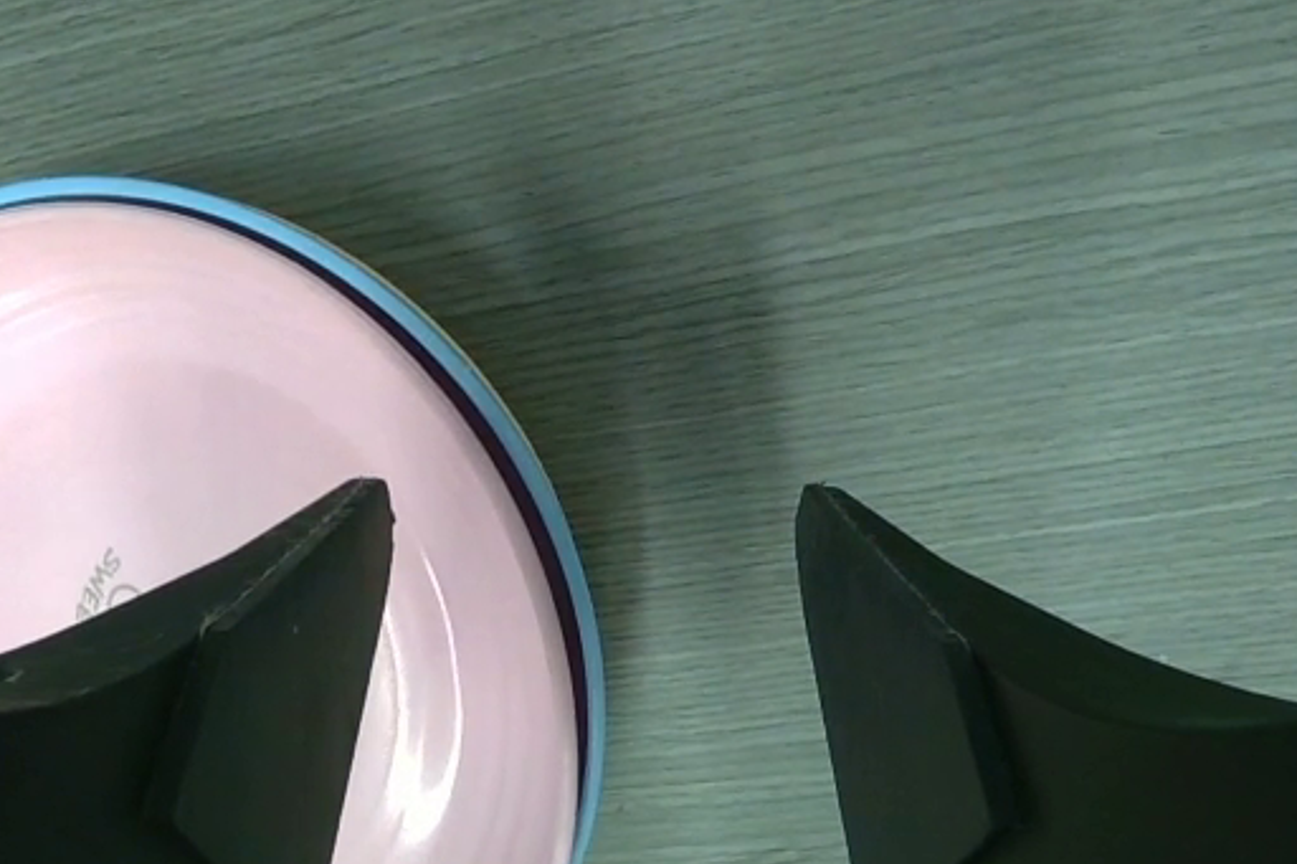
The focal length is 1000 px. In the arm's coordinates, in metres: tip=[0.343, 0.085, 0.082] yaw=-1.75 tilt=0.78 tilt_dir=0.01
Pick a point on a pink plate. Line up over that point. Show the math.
Pink plate: at (72, 401)
Going straight down, the gripper lands at: (649, 441)
Gap right in the picture ≈ -0.120 m
Gap up in the picture ≈ 0.008 m
Picture right, in the arm's axes = (cos(yaw), sin(yaw)) = (cos(-1.75), sin(-1.75)) = (-0.178, -0.984)
Picture up, in the arm's axes = (-sin(yaw), cos(yaw)) = (0.984, -0.178)
Move = gap right * picture right + gap up * picture up = -0.120 * (-0.178, -0.984) + 0.008 * (0.984, -0.178) = (0.029, 0.117) m
Target = tip + move = (0.343, 0.085) + (0.029, 0.117) = (0.372, 0.202) m
Distance to move = sqrt(0.029^2 + 0.117^2) = 0.121 m
Lined up to begin with (within 0.02 m)? 0.121 >= 0.02, so no
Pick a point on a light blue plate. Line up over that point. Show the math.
Light blue plate: at (295, 239)
Going straight down, the gripper lands at: (649, 441)
Gap right in the picture ≈ -0.056 m
Gap up in the picture ≈ 0.041 m
Picture right, in the arm's axes = (cos(yaw), sin(yaw)) = (cos(-1.75), sin(-1.75)) = (-0.178, -0.984)
Picture up, in the arm's axes = (-sin(yaw), cos(yaw)) = (0.984, -0.178)
Move = gap right * picture right + gap up * picture up = -0.056 * (-0.178, -0.984) + 0.041 * (0.984, -0.178) = (0.050, 0.048) m
Target = tip + move = (0.343, 0.085) + (0.050, 0.048) = (0.393, 0.133) m
Distance to move = sqrt(0.050^2 + 0.048^2) = 0.069 m
Lined up to begin with (within 0.02 m)? 0.069 >= 0.02, so no
